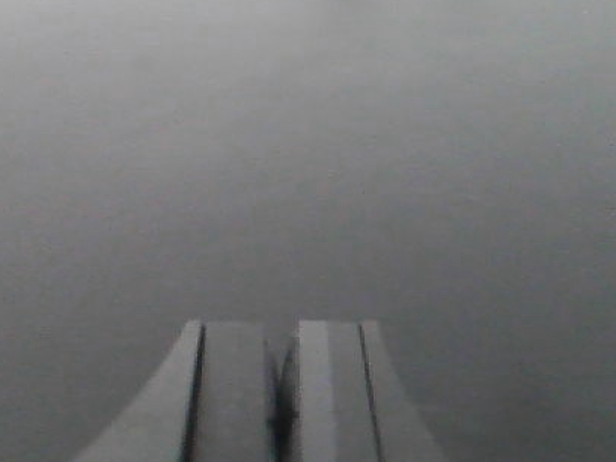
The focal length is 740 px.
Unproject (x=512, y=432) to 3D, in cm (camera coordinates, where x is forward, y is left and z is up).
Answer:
(26.4, -7.0, -6.9)

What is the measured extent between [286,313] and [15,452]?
11.5 cm

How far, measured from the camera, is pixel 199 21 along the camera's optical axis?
1.967ft

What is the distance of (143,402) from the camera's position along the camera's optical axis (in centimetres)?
9.5

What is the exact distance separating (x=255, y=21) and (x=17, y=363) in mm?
368

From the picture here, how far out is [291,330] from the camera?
0.32 m

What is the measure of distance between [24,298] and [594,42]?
403mm

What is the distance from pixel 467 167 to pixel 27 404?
9.41 inches

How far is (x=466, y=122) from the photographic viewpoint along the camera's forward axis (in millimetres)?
433

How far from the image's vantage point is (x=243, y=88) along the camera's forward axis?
494mm

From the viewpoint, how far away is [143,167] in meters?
0.40

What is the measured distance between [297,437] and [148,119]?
0.40m

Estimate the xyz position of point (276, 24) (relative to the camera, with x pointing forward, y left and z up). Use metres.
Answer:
(0.578, 0.025, 0.163)

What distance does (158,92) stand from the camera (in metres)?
0.50

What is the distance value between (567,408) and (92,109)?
348 mm

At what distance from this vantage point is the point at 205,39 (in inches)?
22.35

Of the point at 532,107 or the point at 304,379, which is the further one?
the point at 532,107

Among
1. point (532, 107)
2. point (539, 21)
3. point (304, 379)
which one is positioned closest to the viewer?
point (304, 379)

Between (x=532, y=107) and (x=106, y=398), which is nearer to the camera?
(x=106, y=398)

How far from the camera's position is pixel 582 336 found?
0.30m

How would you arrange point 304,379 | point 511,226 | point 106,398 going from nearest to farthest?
1. point 304,379
2. point 106,398
3. point 511,226

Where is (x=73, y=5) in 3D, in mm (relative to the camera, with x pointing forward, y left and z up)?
(653, 210, 203)

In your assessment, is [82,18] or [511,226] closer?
[511,226]
